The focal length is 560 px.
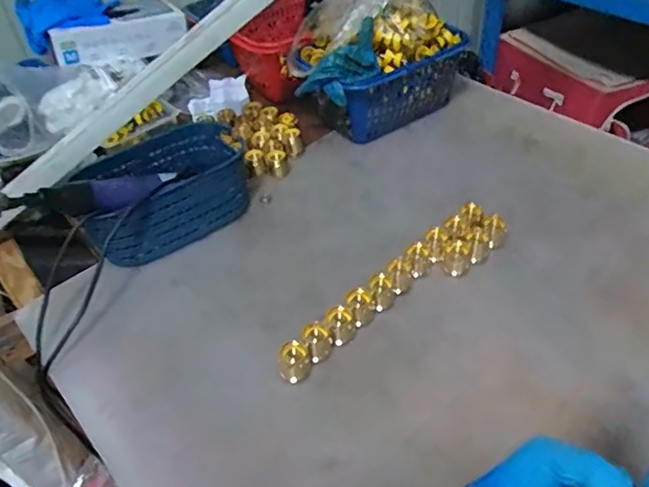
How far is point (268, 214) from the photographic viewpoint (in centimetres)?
74.1

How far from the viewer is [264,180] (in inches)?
31.69

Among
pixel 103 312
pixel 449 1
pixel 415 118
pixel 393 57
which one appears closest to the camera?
pixel 103 312

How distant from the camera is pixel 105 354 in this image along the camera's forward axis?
63.4cm

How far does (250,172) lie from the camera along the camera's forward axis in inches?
31.91

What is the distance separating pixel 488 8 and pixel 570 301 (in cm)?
129.0

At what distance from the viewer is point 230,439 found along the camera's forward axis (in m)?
0.507

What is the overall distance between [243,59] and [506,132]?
17.72 inches

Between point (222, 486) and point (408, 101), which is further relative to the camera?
point (408, 101)

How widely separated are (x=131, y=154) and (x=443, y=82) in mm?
479

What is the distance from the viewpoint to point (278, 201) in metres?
0.760

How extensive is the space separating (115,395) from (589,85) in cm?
139.4

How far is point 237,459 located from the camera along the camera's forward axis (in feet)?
1.620

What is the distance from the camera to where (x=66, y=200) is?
2.050 ft

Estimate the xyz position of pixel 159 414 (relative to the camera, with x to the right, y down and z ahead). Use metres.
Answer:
(-0.161, 0.167, 0.545)

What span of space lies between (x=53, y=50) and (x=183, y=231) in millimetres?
412

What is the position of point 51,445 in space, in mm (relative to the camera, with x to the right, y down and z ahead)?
(-434, 321, 886)

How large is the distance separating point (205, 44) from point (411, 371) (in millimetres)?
456

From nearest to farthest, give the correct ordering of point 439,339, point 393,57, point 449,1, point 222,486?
1. point 222,486
2. point 439,339
3. point 393,57
4. point 449,1

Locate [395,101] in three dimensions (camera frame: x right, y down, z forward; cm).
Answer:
(10.6, -21.0, 83.1)

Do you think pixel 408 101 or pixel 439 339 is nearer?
pixel 439 339

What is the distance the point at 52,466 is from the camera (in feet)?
2.961

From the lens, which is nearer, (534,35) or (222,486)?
(222,486)
